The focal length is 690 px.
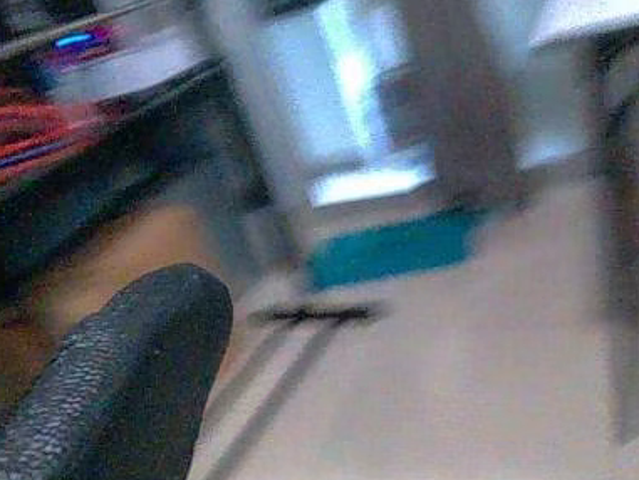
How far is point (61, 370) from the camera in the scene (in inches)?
2.80

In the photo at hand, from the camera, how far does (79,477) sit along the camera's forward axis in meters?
0.06

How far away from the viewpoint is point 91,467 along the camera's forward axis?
0.208 feet

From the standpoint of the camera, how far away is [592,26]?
2.630 ft
